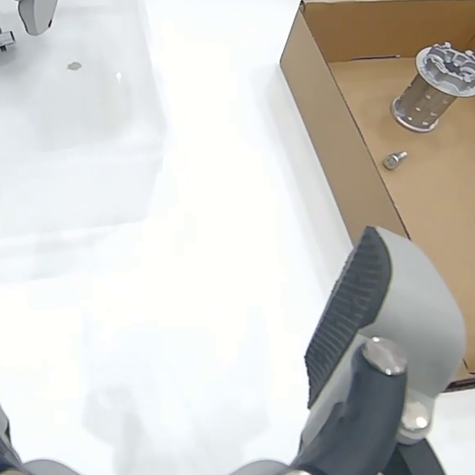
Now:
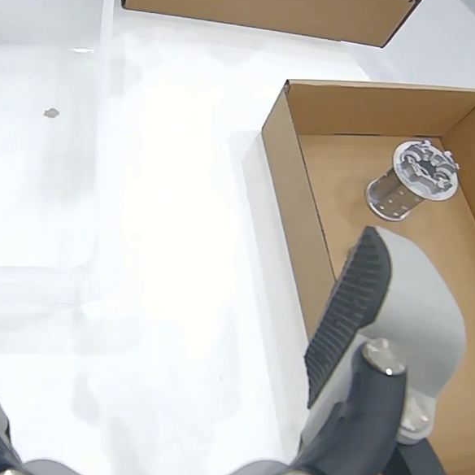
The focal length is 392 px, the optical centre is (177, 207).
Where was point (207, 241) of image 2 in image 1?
[241, 164]
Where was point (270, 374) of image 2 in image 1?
[320, 279]
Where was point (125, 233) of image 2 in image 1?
[160, 162]
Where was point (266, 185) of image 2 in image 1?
[292, 111]
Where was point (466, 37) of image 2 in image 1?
out of view
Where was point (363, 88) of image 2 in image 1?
[376, 3]
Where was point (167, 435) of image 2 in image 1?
[225, 341]
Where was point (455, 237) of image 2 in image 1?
out of view
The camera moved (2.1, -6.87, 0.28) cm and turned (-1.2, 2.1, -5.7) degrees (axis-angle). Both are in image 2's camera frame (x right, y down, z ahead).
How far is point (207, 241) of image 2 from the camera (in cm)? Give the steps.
Same point in image 1: (241, 164)
Lens distortion: small
Corrected for the turn = (241, 164) rotated by (1.2, -2.1, 5.7) degrees = (231, 162)
Disparity in y = 162 - 241 = -79 px
Pixels from centre = 162 - 207 = -45 px
Depth = (focal length * move down - pixels from centre * move ahead) / disparity = (392 * (-6.87) - (-45) * 0.28) / (-79) = (-2693.04 - (-12.6)) / (-79) = -2680.44 / (-79) = 33.9 cm
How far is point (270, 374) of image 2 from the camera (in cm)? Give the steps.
Same point in image 1: (320, 279)
Lens distortion: small
Corrected for the turn = (320, 279) rotated by (1.2, -2.1, 5.7) degrees = (296, 283)
Disparity in y = 283 - 374 = -91 px
Pixels from centre = 283 - 207 = 76 px
Depth = (focal length * move down - pixels from centre * move ahead) / disparity = (392 * (-6.87) - 76 * 0.28) / (-91) = (-2693.04 - 21.28) / (-91) = -2714.32 / (-91) = 29.8 cm
